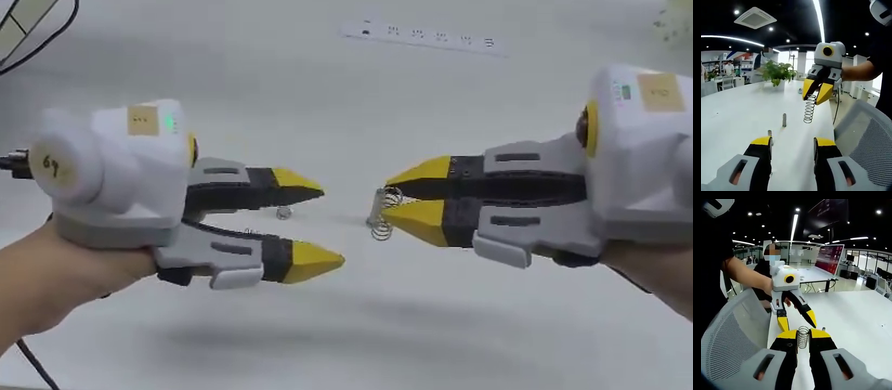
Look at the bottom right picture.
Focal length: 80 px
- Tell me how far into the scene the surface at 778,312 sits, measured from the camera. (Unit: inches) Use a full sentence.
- From the lens, the surface at 778,312 is about 8 inches away.
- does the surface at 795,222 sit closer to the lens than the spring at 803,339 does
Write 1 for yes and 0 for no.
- 0
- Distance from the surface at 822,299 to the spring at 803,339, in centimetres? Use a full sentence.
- The distance separating the spring at 803,339 and the surface at 822,299 is roughly 47 centimetres.
